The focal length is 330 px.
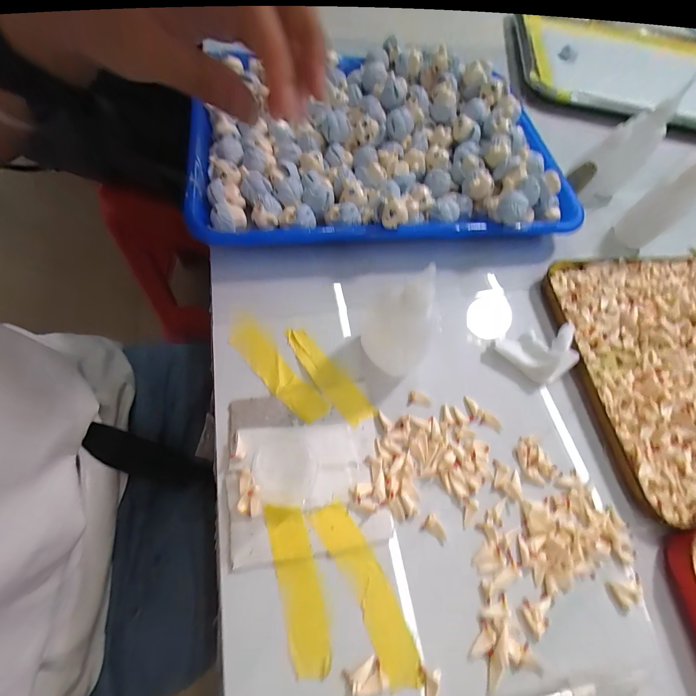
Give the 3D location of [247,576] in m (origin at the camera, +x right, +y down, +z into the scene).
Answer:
(-0.053, 0.121, 0.173)

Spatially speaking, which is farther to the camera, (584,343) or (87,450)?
(87,450)

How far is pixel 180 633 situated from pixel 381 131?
1.628 feet

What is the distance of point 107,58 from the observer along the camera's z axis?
0.559ft

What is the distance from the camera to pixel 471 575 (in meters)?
0.185

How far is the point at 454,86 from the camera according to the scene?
0.315 meters

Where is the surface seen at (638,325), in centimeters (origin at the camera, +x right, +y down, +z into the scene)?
(23.4, -1.8, 26.2)

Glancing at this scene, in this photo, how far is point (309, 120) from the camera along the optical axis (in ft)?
0.983

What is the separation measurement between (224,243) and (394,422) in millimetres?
177

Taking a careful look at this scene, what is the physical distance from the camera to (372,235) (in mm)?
255

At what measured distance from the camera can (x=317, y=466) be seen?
0.640 ft

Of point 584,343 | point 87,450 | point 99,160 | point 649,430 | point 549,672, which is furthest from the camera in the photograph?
point 99,160

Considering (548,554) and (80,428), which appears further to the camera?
(80,428)

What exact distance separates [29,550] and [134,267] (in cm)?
69.3

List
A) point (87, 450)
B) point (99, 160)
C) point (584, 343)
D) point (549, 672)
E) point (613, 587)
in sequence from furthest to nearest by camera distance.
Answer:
1. point (99, 160)
2. point (87, 450)
3. point (584, 343)
4. point (613, 587)
5. point (549, 672)

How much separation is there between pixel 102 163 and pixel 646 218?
78.0 cm

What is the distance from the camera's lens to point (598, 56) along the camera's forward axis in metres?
0.465

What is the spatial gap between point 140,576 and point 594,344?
0.429 m

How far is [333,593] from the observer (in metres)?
0.175

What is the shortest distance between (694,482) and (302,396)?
25.9cm

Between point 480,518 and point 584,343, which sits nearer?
point 480,518

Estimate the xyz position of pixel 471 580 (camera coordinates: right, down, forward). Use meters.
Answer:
(0.070, 0.131, 0.184)

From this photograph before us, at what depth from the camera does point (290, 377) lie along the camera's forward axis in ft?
0.728
